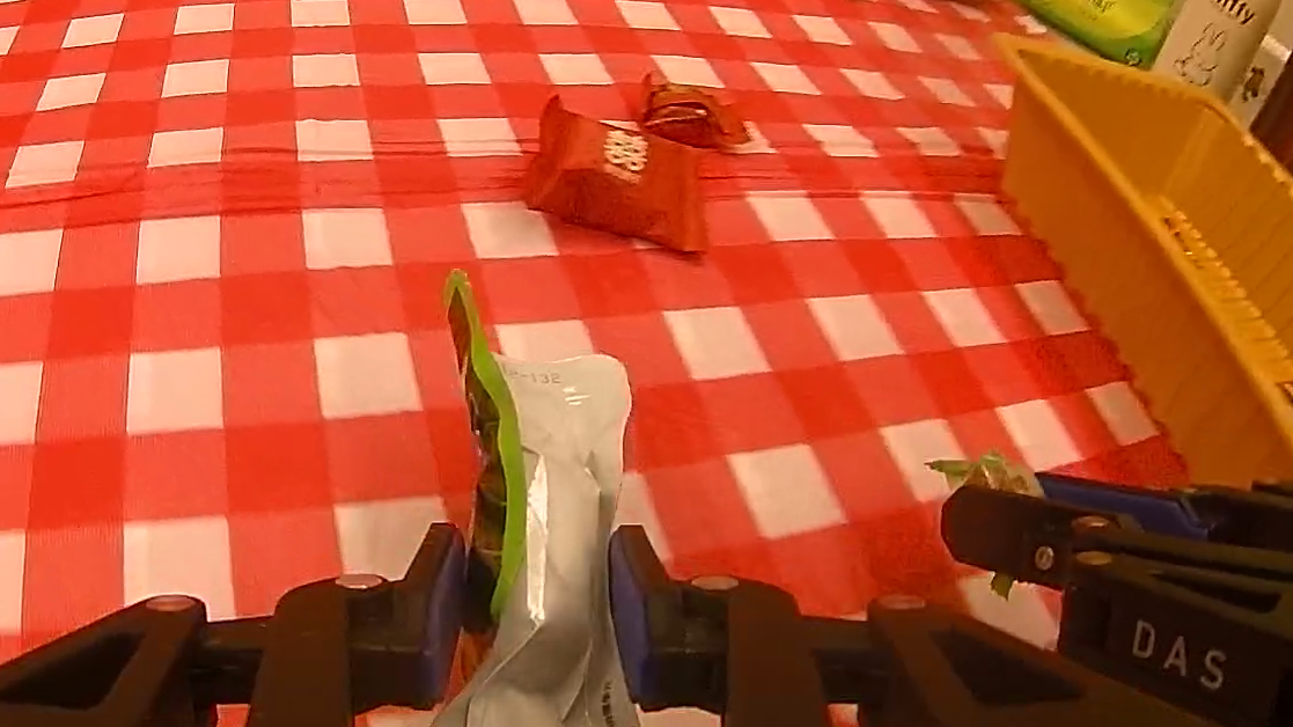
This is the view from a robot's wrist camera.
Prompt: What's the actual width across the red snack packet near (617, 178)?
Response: roughly 1.4 in

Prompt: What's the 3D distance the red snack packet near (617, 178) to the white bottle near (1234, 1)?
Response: roughly 19.8 in

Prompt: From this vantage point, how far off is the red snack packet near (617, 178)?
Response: roughly 11.1 in

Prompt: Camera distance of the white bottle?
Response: roughly 16.4 in

